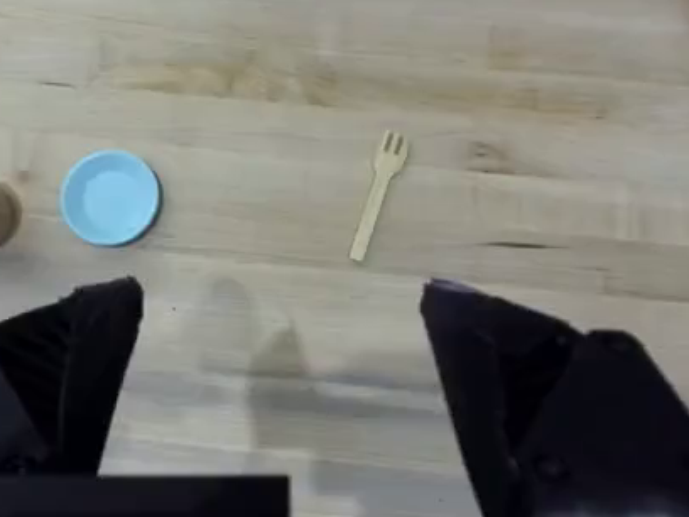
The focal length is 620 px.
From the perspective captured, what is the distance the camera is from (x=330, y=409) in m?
0.473

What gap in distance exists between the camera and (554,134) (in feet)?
1.724

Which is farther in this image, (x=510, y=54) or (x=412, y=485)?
(x=510, y=54)

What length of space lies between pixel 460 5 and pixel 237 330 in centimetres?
33.4

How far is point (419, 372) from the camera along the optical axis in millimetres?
483

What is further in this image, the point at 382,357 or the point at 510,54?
the point at 510,54

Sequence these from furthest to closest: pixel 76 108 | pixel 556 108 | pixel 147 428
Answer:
pixel 556 108 > pixel 76 108 > pixel 147 428

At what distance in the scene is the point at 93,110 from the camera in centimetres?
49.7

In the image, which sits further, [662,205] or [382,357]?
[662,205]

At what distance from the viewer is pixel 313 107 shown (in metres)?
0.513

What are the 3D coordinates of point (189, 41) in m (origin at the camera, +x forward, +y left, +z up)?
(0.514, 0.132, 0.186)

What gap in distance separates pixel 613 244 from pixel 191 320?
0.339 meters

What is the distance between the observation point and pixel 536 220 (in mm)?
512

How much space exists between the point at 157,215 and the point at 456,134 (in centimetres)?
25.3

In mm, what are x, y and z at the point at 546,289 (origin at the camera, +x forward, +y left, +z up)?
(502, -156, -24)

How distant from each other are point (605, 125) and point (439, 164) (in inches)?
5.53

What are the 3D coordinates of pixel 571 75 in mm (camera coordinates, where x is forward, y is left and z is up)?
(536, -188, 153)

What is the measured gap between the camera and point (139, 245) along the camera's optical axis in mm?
481

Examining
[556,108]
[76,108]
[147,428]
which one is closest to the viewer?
[147,428]

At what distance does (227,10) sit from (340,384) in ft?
1.077

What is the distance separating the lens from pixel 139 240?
1.581ft

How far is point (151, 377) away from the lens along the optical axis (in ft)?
1.527

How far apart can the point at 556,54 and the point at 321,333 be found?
30.7 centimetres
